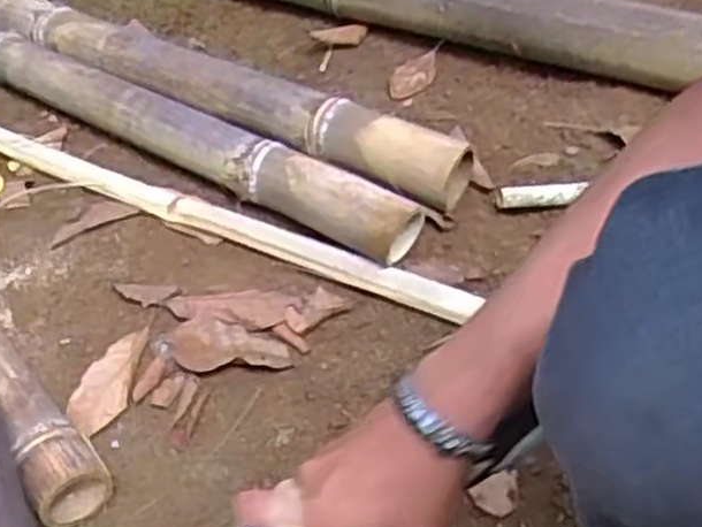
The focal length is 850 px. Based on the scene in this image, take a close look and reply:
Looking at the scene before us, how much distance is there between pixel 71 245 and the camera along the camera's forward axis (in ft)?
3.025

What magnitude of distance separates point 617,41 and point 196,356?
603mm

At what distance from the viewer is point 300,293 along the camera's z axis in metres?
0.866

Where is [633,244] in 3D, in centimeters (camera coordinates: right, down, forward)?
(8.2, -0.5, 26.8)

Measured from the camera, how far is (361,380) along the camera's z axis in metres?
0.798

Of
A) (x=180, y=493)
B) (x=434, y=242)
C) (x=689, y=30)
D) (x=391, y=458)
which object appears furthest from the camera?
(x=689, y=30)

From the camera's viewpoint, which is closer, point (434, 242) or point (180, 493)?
point (180, 493)

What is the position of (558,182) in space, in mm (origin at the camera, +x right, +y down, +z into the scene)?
(214, -84, 944)

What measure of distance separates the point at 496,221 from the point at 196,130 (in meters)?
0.345

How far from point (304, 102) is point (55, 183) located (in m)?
0.308

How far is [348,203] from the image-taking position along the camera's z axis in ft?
2.825

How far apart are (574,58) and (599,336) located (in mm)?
867

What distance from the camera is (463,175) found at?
93.7 centimetres

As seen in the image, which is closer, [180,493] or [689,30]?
[180,493]

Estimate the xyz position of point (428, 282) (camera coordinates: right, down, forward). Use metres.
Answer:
(0.074, 0.020, 0.871)

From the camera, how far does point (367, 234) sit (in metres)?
0.860

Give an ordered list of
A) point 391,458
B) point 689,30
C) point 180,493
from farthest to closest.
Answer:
point 689,30 → point 180,493 → point 391,458

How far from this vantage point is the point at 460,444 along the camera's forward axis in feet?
1.408

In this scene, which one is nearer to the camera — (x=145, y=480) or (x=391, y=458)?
(x=391, y=458)

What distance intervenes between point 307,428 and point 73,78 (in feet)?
1.895

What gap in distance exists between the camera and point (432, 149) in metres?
0.910

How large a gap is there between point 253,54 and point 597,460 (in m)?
0.982

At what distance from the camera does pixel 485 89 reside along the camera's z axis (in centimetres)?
108.4
